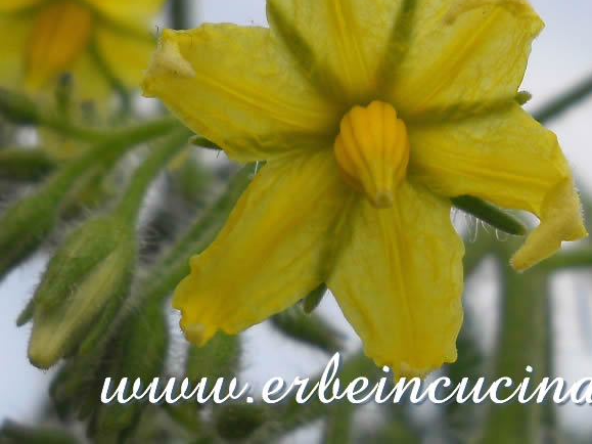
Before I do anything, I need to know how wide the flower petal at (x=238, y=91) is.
8 millimeters.

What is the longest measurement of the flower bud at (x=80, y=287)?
11 millimeters.

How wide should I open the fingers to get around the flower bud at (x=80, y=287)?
5 millimeters.

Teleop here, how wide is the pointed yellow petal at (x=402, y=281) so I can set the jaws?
9 millimeters.

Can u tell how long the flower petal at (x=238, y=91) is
12 millimeters.

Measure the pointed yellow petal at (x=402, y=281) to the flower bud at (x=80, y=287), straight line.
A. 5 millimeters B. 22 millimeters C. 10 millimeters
B.

